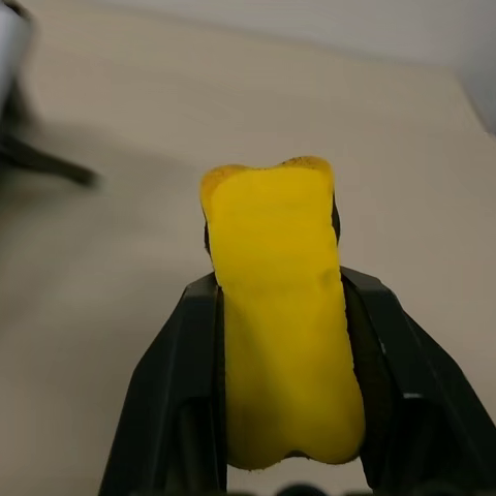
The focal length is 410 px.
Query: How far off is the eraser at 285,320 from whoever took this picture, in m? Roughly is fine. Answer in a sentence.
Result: The camera sees the eraser at 285,320 at a depth of 0.08 meters.
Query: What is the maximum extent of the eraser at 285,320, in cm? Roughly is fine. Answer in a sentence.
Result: The longest side of the eraser at 285,320 is approximately 6 centimeters.
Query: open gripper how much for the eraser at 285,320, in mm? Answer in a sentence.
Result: The eraser at 285,320 measures 24 millimeters across.
